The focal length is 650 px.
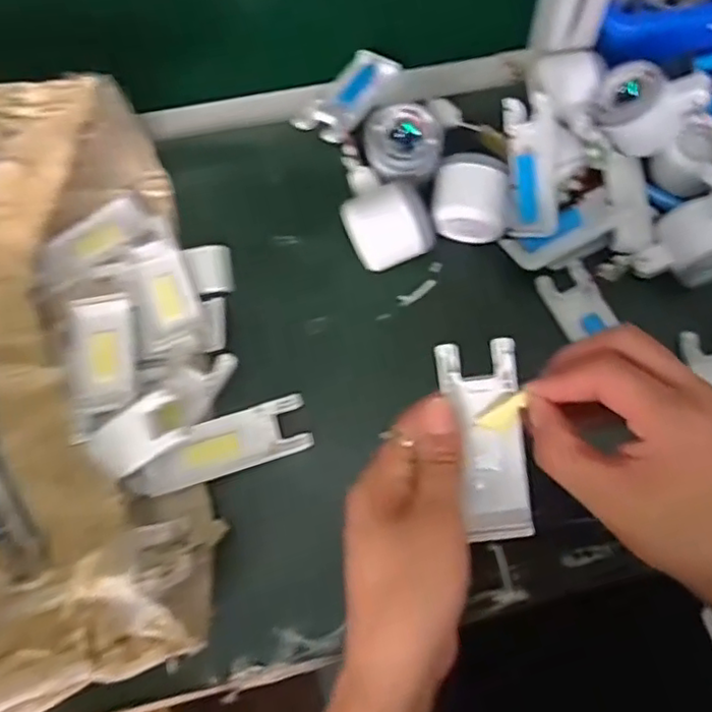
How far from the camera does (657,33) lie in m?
0.53

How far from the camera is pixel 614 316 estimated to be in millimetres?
479

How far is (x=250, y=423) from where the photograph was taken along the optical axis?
49.1cm

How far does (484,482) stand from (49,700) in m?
0.26

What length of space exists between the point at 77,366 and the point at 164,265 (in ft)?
0.30

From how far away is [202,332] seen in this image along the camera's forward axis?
19.78 inches

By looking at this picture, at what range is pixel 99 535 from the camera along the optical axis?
452 millimetres

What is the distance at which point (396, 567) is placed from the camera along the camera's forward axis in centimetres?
31.7

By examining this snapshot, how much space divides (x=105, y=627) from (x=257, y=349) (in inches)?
7.60

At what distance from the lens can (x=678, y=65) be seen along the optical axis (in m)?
0.53

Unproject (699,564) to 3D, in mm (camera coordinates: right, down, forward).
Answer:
(155, 93, 288)

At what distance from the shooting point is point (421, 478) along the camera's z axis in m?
0.33

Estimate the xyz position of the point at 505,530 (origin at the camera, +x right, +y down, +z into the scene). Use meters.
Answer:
(0.080, 0.089, 0.349)

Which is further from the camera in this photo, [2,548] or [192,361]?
[192,361]

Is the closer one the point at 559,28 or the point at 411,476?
the point at 411,476

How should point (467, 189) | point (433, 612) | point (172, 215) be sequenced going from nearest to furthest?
point (433, 612)
point (467, 189)
point (172, 215)

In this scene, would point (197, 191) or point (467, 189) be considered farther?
point (197, 191)

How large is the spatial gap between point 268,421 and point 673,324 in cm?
31.5

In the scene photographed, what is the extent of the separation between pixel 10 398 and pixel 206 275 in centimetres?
14.9

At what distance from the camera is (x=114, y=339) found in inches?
19.94

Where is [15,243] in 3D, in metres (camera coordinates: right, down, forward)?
(-0.231, -0.083, 0.487)

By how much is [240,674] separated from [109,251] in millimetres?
316

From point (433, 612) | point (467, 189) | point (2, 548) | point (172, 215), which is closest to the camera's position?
point (433, 612)
